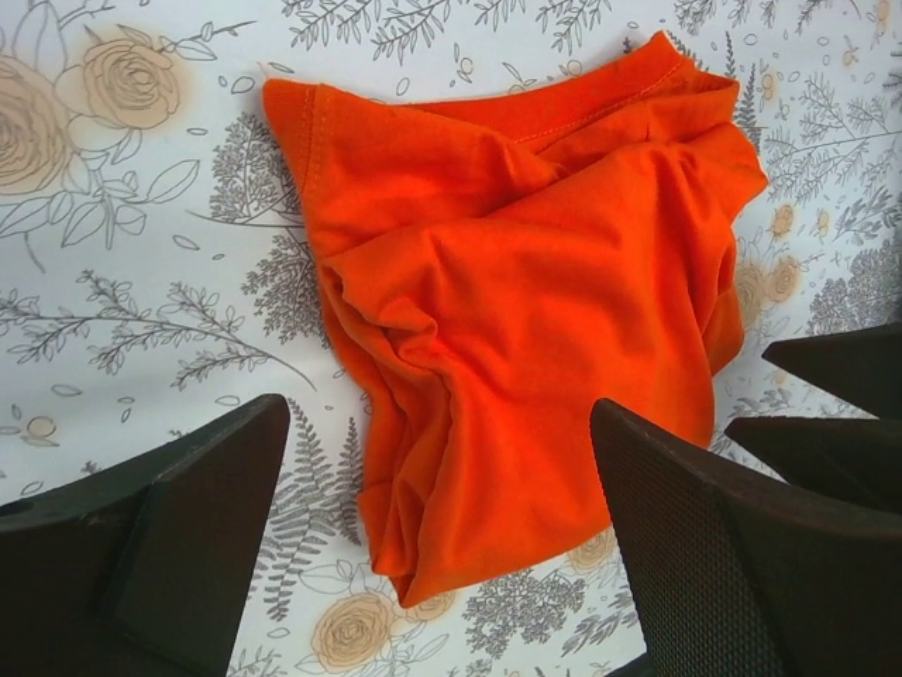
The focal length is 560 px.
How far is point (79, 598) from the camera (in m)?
0.07
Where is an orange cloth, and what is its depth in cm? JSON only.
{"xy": [524, 253], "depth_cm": 19.6}
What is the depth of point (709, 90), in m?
0.25
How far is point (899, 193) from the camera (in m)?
0.40
